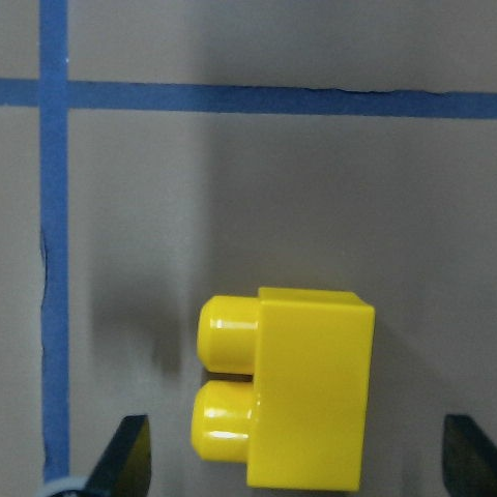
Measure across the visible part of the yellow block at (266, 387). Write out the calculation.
Real size ≈ 5.7 cm
Edge pixels: (205, 384), (367, 394)
Apparent size = √((367 − 205)² + (394 − 384)²) = 162 px
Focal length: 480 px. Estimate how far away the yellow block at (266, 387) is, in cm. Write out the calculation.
Depth = focal length × real size ÷ apparent size = 480 × 5.7 ÷ 162 = 16.9 cm
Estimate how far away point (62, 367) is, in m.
0.185
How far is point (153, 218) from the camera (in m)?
0.182
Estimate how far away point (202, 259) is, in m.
0.184
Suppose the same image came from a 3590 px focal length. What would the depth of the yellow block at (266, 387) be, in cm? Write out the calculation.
Depth = focal length × real size ÷ apparent size = 3590 × 5.7 ÷ 162 = 126.3 cm
